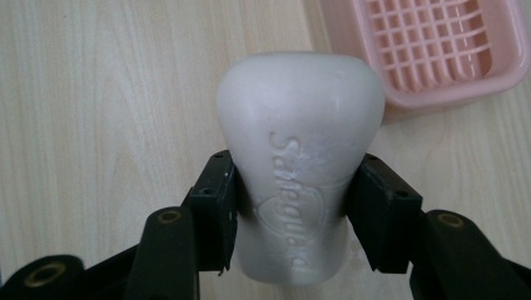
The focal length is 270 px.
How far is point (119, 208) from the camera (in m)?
0.15
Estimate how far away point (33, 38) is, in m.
0.15
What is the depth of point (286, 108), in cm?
7.0
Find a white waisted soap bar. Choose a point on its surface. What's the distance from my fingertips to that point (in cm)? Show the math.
Where the fingertips would meet: pixel (286, 170), depth ~ 11.2 cm
White waisted soap bar: pixel (301, 98), depth ~ 7.0 cm
Forward = object depth - fingertip depth = 7.0 - 11.2 = -4.2 cm
Right of the fingertips ~ 0.0 cm
Down from the fingertips ~ -2.2 cm
Straight-line distance = sqrt(forward**2 + right**2 + down**2) = sqrt((-4.2)**2 + 0.0**2 + (-2.2)**2) = 4.7 cm
